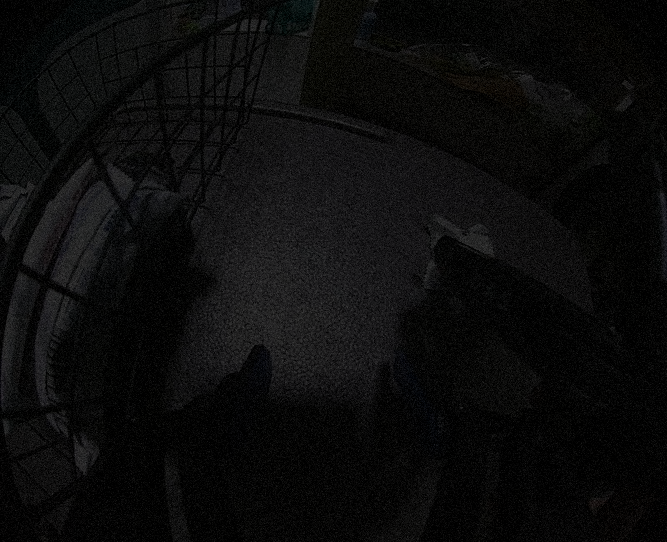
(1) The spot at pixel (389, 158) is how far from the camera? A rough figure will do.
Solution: Estimated at 202mm.
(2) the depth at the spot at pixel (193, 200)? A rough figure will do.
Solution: 147mm, roughly.
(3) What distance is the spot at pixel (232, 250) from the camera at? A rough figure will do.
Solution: About 145mm from the camera.
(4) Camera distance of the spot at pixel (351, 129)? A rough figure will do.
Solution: I'd estimate 202mm.
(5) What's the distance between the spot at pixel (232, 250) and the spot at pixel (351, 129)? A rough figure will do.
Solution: The distance is about 153mm.
